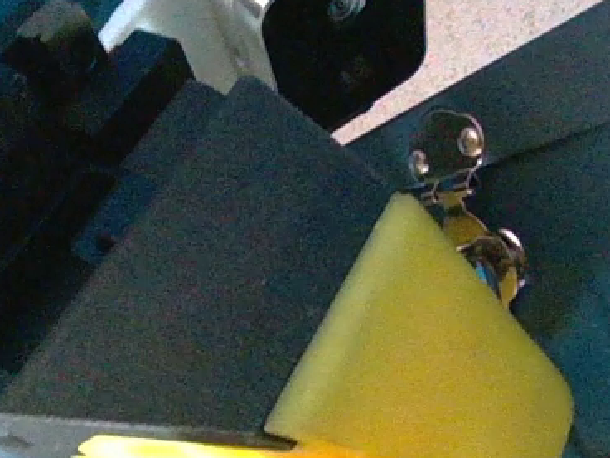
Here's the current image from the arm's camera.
depth to point x=47, y=203 (mm) = 102
point x=14, y=146 camera distance (mm) = 94
depth to point x=209, y=130 (mm) = 95
point x=251, y=272 distance from viewpoint (mm) = 81
point x=0, y=80 depth estimate (mm) = 92
closer to camera (point x=519, y=267 vs point x=164, y=259) = point x=164, y=259
